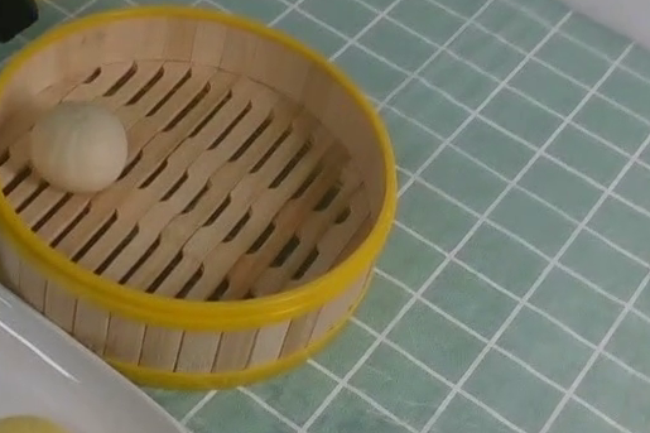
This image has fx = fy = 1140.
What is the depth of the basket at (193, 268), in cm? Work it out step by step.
True size ≈ 22.6 cm
Edge pixels: (11, 61), (353, 310)
Size in pixels = √((353 − 11)² + (310 − 61)²) = 423 px
Depth = focal length × true size ÷ size in pixels = 1140 × 22.6 ÷ 423 = 60.9 cm
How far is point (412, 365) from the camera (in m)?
0.62
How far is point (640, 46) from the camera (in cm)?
82.4
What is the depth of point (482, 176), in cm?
71.8
